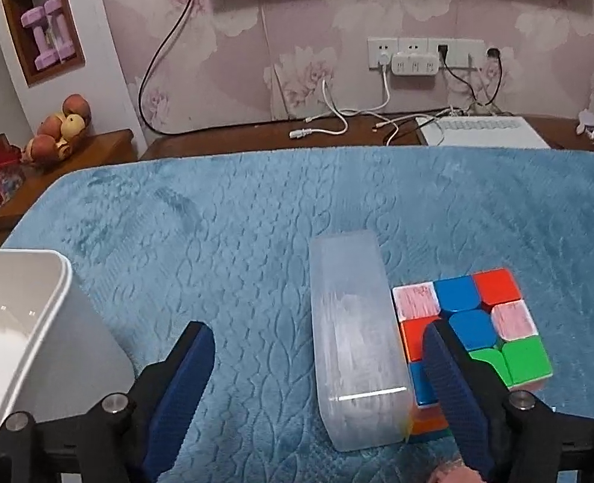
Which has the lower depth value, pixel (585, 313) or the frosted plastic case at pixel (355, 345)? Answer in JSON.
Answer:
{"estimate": "frosted plastic case at pixel (355, 345)"}
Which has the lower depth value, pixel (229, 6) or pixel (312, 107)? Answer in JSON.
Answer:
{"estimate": "pixel (229, 6)"}
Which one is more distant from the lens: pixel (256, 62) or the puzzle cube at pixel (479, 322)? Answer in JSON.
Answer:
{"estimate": "pixel (256, 62)"}
